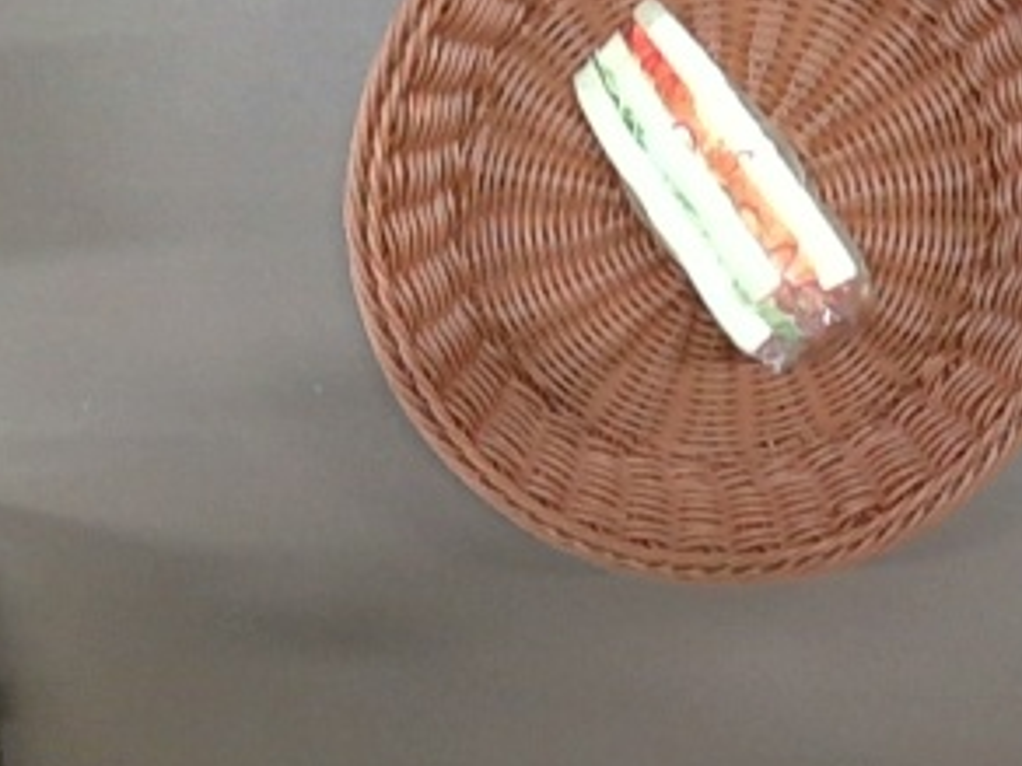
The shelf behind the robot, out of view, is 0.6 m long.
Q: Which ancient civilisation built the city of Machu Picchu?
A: Machu Picchu was built by the Inca.
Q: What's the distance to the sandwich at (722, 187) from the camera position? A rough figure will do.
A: approximately 47 centimeters
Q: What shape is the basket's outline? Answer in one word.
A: Round
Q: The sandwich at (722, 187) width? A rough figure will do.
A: approximately 5 centimeters
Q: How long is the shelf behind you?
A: 0.6 m
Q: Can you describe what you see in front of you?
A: A round, reddish-brown woven basket sits on a plain grey surface, partly cut off by the edges of the view. Inside it lies a wrapped sandwich with white bread and red, orange and green fillings.
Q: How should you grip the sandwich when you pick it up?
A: Gently, without squashing it.
